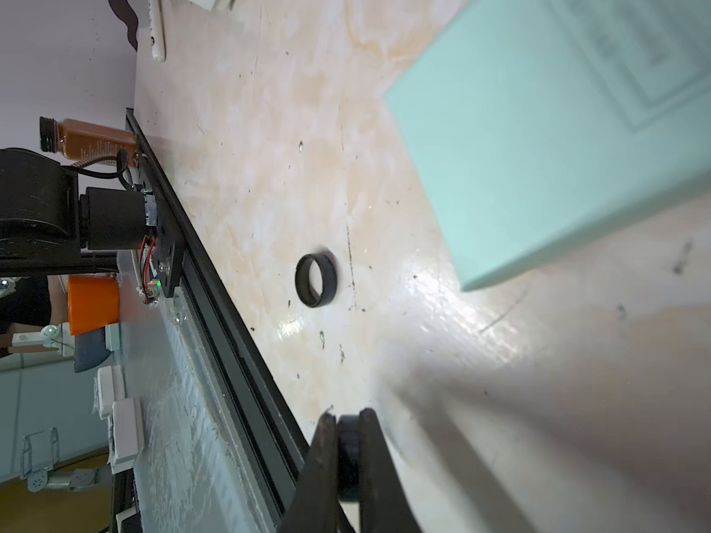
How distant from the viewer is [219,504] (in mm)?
236

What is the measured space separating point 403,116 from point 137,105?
0.566 meters

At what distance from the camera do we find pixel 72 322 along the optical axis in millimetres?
589

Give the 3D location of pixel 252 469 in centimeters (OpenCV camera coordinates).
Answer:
(-6.8, 12.3, 20.0)

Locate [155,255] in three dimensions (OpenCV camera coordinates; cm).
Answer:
(-22.6, -1.2, 33.6)

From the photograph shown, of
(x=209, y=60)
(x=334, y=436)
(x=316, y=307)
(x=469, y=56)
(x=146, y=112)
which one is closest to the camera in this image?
(x=469, y=56)

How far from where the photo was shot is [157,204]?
0.327m

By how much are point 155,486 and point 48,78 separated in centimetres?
58.8

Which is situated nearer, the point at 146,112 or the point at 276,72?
the point at 276,72

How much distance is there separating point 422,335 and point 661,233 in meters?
0.065

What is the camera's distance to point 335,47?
0.426ft

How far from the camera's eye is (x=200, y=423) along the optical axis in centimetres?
26.4

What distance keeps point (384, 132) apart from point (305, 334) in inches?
3.81

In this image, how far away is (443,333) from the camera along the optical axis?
10.0 centimetres

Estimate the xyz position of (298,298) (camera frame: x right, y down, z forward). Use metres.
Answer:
(-0.030, 0.015, 0.159)

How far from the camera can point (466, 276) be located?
0.208 feet

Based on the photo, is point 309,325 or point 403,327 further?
point 309,325

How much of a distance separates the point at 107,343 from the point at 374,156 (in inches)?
31.21

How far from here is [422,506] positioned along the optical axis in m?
0.108

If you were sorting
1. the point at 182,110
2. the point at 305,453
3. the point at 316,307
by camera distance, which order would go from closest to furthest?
1. the point at 316,307
2. the point at 305,453
3. the point at 182,110

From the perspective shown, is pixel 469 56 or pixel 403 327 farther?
pixel 403 327

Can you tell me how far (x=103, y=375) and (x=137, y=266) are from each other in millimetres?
389

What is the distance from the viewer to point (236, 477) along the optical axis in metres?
0.210
